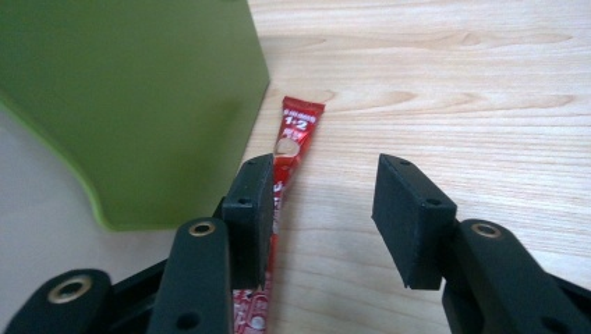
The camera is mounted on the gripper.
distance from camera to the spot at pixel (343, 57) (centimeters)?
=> roughly 22.5 centimeters
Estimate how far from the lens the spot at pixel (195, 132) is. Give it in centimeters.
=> roughly 13.5 centimeters
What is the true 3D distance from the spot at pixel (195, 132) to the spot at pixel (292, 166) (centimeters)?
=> roughly 5.5 centimeters
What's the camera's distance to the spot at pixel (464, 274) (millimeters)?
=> roughly 63 millimeters
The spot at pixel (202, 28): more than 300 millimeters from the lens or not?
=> no
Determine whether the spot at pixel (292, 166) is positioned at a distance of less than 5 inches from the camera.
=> no
